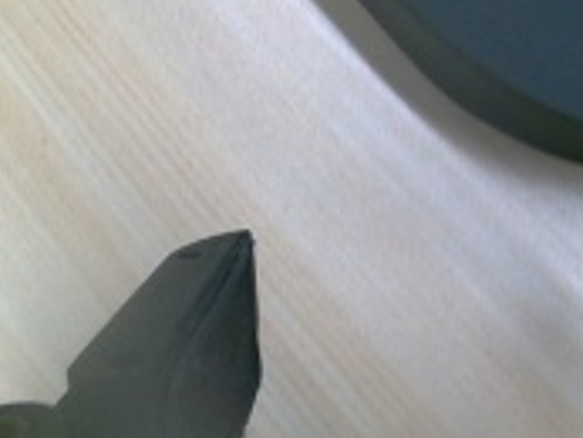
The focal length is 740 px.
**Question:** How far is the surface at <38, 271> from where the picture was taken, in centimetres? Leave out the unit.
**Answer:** 16.9

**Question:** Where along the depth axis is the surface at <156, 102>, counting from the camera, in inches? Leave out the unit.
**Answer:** 6.7

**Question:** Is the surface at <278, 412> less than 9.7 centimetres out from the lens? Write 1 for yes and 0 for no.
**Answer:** 0

